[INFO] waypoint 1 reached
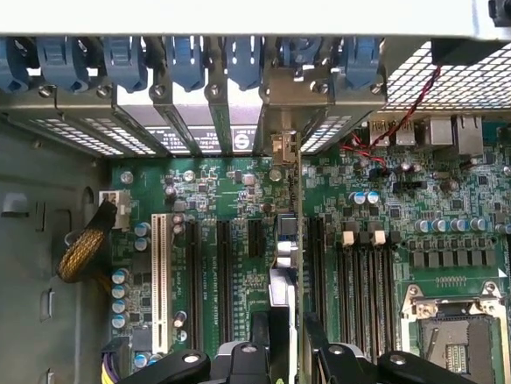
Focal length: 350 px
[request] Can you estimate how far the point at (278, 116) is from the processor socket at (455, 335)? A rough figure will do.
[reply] 20cm
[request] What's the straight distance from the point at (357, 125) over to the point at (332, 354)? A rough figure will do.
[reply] 10cm
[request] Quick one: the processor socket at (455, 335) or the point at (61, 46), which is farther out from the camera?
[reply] The processor socket at (455, 335)
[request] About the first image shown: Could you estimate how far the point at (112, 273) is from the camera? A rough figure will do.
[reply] 22cm
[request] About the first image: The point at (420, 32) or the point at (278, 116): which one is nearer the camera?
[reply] The point at (420, 32)
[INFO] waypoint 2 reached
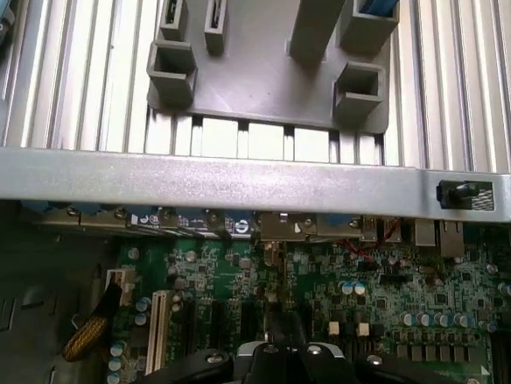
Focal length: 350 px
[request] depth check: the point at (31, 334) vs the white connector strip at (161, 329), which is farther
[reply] The white connector strip at (161, 329)
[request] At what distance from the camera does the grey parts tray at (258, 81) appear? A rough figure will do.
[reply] 30cm
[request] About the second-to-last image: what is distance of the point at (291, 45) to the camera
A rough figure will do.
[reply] 12cm
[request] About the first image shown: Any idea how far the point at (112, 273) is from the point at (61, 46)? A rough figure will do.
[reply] 16cm
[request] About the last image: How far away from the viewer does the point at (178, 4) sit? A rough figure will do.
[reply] 28cm
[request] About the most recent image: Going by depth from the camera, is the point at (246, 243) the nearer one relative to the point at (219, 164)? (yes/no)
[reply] No
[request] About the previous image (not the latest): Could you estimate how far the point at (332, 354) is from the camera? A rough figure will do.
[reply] 11cm
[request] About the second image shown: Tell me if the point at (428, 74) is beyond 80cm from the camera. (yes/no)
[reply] No
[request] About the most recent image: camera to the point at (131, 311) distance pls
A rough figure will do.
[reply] 24cm
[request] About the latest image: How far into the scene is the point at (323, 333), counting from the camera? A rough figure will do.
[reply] 25cm
